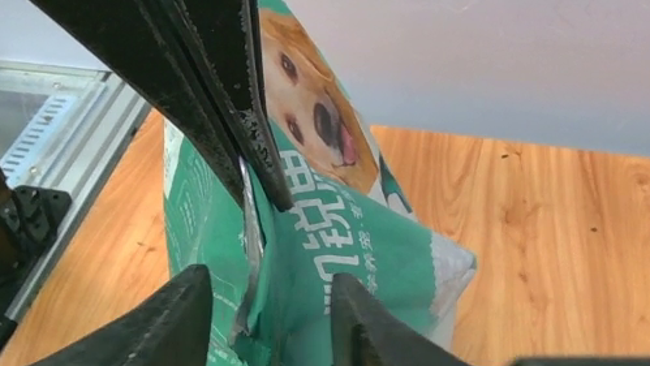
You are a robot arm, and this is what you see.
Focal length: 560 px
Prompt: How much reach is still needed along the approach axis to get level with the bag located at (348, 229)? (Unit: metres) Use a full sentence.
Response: In the gripper's forward direction, the gap from the tips to the bag located at (348, 229) measures 0.031 metres.

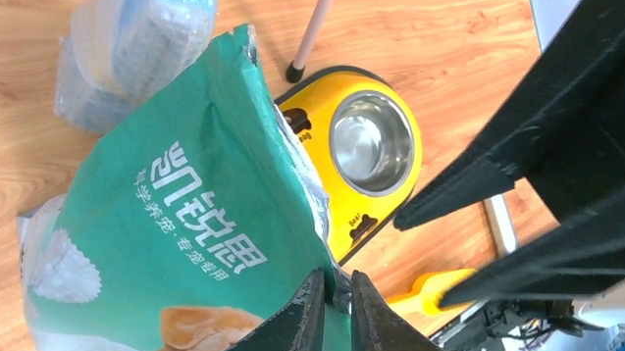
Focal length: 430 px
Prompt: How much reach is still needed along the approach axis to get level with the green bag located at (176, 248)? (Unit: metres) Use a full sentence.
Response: In the gripper's forward direction, the gap from the tips to the green bag located at (176, 248) measures 0.026 metres.

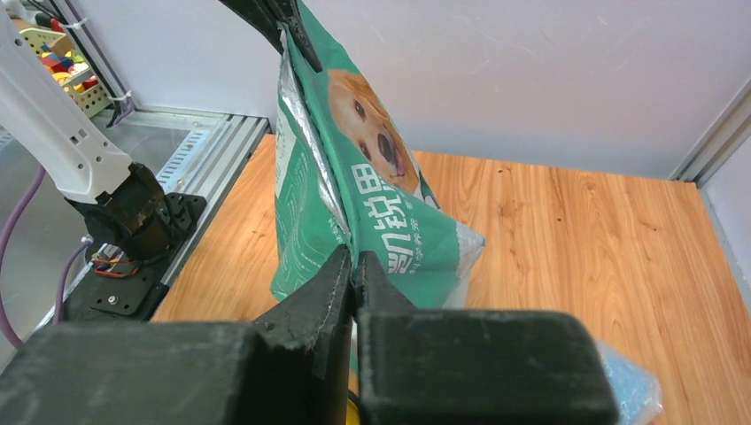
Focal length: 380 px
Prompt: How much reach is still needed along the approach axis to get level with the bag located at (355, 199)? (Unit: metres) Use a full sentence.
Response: In the gripper's forward direction, the gap from the tips to the bag located at (355, 199) measures 0.030 metres.

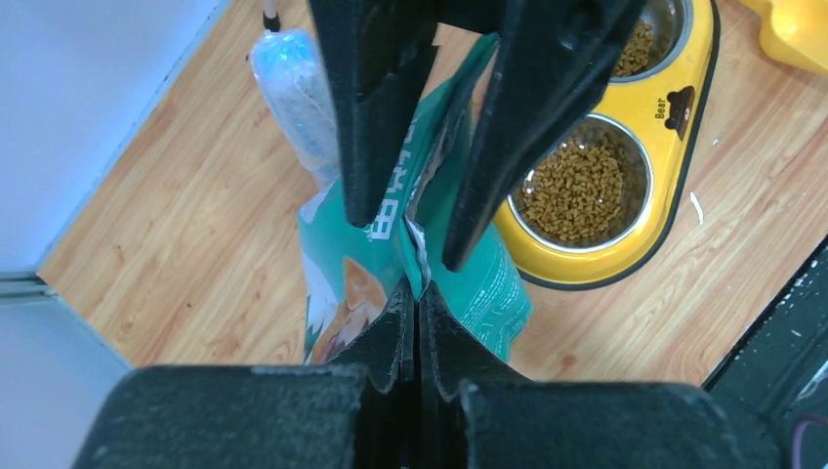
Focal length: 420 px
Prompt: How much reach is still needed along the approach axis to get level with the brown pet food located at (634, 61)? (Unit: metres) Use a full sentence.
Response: In the gripper's forward direction, the gap from the tips to the brown pet food located at (634, 61) measures 0.340 metres.

